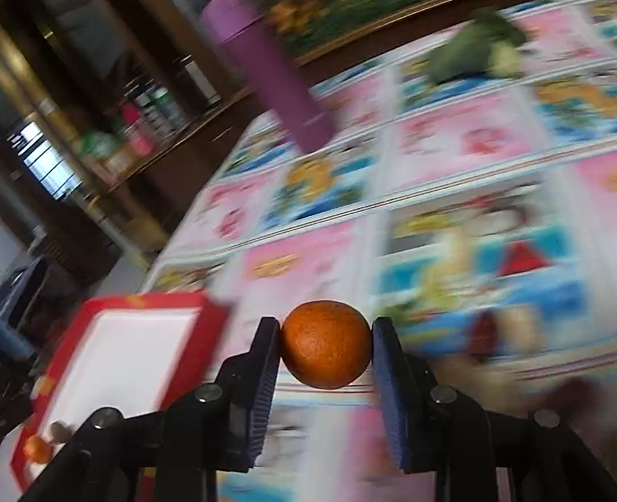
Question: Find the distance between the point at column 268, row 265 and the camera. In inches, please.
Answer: 11.5in.

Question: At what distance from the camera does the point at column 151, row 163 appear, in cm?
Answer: 152.8cm.

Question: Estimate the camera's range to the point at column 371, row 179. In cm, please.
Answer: 29.6cm.

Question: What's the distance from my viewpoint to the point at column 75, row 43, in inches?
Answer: 61.2in.

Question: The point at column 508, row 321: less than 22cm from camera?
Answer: Yes.

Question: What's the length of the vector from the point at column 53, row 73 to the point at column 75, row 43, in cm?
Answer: 27.3cm.

